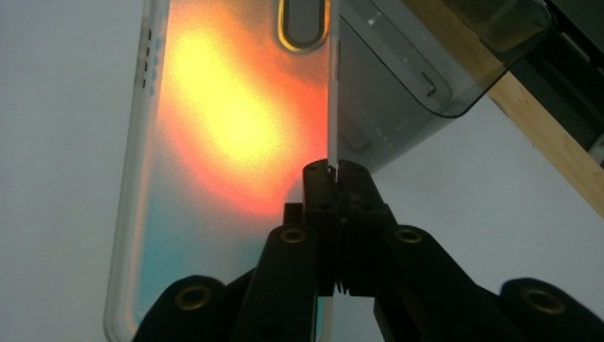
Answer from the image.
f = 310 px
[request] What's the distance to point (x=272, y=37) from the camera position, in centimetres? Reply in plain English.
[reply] In this image, the depth of point (x=272, y=37) is roughly 10.3 centimeters.
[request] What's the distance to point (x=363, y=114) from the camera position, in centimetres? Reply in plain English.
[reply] In this image, the depth of point (x=363, y=114) is roughly 19.1 centimeters.
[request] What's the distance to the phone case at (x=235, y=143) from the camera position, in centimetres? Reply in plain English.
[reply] In this image, the depth of the phone case at (x=235, y=143) is roughly 9.4 centimeters.
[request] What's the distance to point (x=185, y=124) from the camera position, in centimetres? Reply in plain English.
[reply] In this image, the depth of point (x=185, y=124) is roughly 9.5 centimeters.
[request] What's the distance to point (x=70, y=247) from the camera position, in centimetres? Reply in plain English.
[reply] In this image, the depth of point (x=70, y=247) is roughly 17.4 centimeters.
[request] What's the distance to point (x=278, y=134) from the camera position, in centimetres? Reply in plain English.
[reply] In this image, the depth of point (x=278, y=134) is roughly 9.6 centimeters.
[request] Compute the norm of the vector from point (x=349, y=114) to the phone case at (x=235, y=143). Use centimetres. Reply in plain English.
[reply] Measured in 3D, the distance from point (x=349, y=114) to the phone case at (x=235, y=143) is 12.2 centimeters.
